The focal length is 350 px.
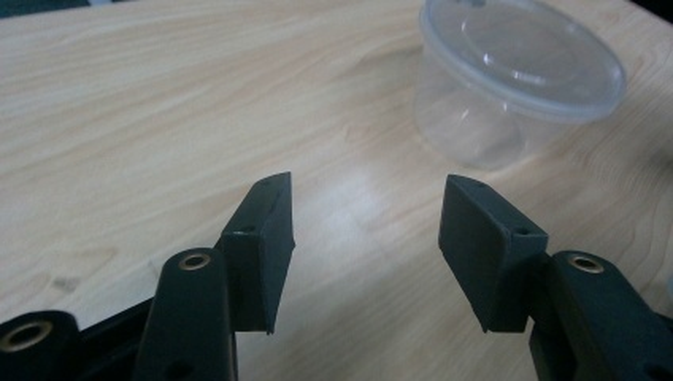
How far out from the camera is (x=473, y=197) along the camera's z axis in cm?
9.1

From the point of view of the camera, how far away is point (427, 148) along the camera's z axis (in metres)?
0.228

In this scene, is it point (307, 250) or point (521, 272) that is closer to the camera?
point (521, 272)

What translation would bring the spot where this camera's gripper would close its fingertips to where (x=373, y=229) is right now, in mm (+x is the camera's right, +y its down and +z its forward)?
(10, 13, 72)

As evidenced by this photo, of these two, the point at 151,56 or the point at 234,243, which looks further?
the point at 151,56

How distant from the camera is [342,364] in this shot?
0.145 metres

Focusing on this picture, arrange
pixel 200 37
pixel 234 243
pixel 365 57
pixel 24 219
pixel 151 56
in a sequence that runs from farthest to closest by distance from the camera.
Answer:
pixel 365 57 > pixel 200 37 > pixel 151 56 > pixel 24 219 > pixel 234 243

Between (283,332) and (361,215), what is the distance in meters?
0.073

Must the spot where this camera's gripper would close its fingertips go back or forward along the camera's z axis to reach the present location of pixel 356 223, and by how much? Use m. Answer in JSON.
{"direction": "forward", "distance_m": 0.072}

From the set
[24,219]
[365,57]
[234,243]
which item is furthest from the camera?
[365,57]

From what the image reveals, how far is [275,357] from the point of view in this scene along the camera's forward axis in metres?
0.142

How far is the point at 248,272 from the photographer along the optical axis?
0.072 meters

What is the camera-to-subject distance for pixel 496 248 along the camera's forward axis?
79mm

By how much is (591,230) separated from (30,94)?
34.3 centimetres

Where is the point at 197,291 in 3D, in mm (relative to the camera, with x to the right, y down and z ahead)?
(-24, 17, 58)

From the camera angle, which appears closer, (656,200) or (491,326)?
(491,326)

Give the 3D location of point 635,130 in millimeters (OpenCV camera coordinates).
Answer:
(248, -50, 283)

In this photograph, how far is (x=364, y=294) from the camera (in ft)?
0.539

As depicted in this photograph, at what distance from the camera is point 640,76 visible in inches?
13.31

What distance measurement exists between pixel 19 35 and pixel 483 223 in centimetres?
29.7

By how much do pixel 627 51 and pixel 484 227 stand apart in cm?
42.3

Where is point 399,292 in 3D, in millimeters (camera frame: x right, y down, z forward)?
(30, 50, 168)

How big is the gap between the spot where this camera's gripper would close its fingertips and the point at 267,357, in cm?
7.8

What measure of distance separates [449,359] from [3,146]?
242 millimetres

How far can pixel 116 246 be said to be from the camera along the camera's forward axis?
0.156 meters

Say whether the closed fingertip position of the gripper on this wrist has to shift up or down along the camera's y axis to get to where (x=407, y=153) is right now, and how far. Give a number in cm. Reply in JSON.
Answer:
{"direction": "up", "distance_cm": 3.2}

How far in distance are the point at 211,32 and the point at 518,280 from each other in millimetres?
265
